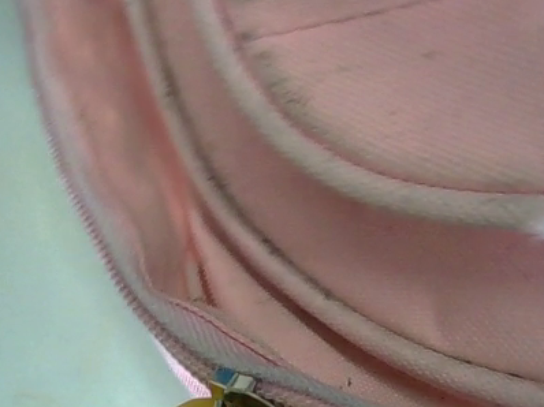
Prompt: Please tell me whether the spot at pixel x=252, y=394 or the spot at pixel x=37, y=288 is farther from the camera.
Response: Of the two, the spot at pixel x=252, y=394 and the spot at pixel x=37, y=288, the farther is the spot at pixel x=37, y=288.

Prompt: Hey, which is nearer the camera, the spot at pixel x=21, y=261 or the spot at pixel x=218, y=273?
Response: Comparing the spot at pixel x=21, y=261 with the spot at pixel x=218, y=273, the nearer to the camera is the spot at pixel x=218, y=273.

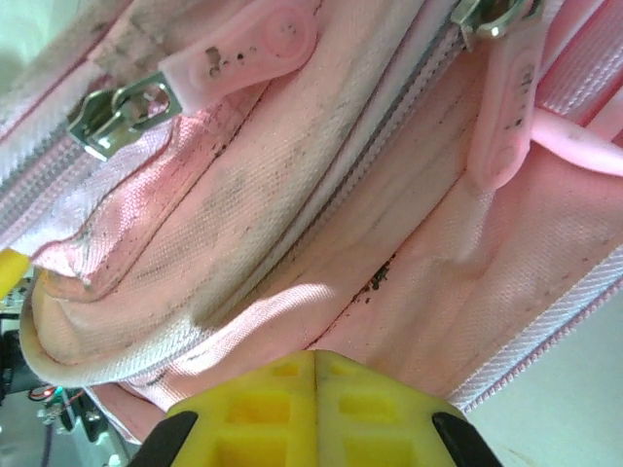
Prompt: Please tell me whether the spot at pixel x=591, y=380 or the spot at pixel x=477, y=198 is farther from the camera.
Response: Of the two, the spot at pixel x=591, y=380 and the spot at pixel x=477, y=198, the farther is the spot at pixel x=591, y=380.

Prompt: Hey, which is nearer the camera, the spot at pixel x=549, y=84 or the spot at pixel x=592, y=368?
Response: Comparing the spot at pixel x=549, y=84 with the spot at pixel x=592, y=368, the nearer to the camera is the spot at pixel x=549, y=84.

